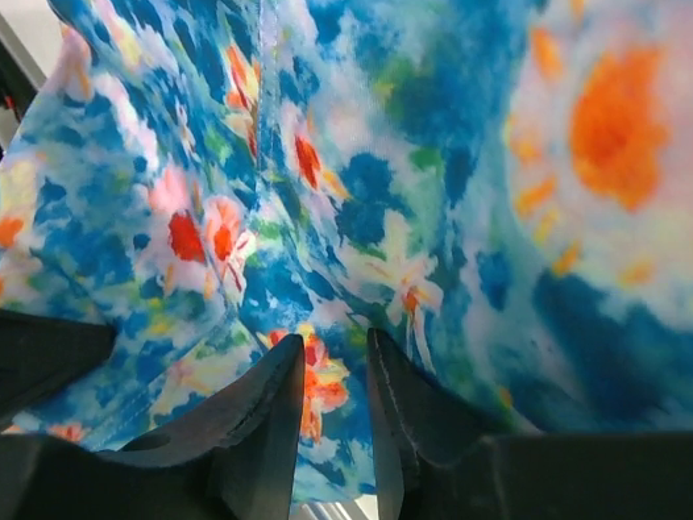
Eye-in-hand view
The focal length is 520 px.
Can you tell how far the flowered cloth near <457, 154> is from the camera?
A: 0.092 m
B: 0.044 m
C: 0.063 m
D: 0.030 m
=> A: 0.092 m
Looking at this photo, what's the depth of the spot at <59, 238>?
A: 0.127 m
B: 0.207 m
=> B: 0.207 m
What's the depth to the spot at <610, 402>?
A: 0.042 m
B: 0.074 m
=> B: 0.074 m
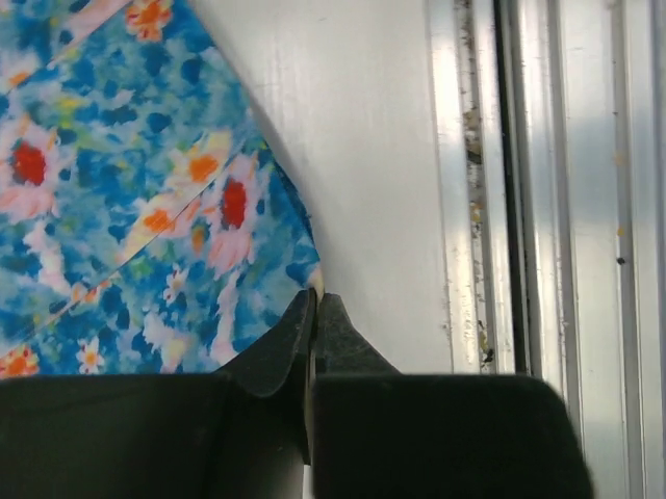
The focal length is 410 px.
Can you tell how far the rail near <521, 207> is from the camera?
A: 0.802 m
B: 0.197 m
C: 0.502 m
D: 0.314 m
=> B: 0.197 m
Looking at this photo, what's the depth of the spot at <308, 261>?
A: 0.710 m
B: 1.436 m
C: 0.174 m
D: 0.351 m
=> C: 0.174 m
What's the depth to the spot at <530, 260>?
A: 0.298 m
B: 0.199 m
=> B: 0.199 m
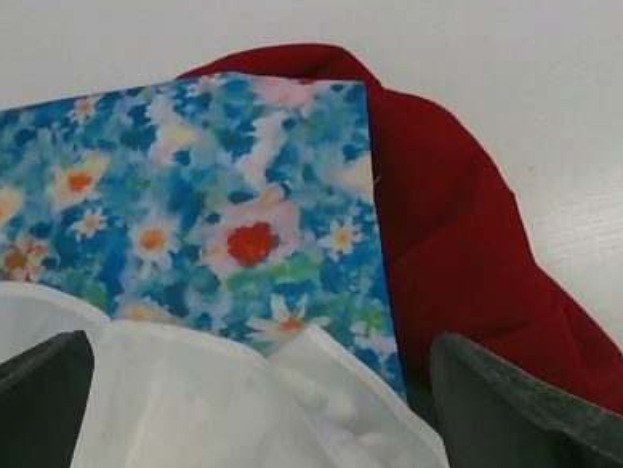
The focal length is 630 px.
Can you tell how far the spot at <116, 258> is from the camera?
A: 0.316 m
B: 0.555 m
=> A: 0.316 m
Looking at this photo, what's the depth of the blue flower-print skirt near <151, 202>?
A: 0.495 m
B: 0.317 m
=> B: 0.317 m
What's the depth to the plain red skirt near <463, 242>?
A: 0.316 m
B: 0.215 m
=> A: 0.316 m
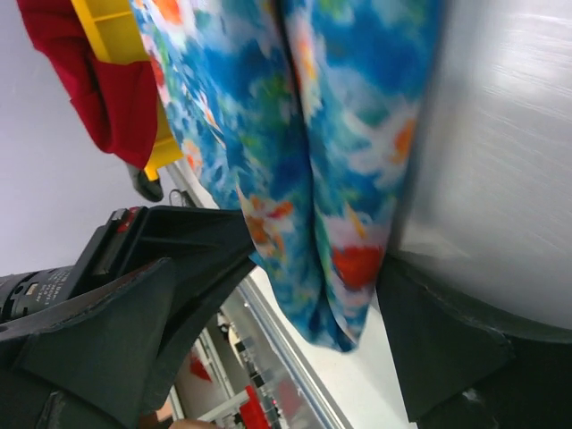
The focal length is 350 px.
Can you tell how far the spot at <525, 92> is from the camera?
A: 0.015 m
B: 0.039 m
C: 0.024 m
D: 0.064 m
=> D: 0.064 m
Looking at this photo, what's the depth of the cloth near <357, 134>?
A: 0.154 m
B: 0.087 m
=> B: 0.087 m
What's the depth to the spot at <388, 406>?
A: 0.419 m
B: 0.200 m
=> B: 0.200 m
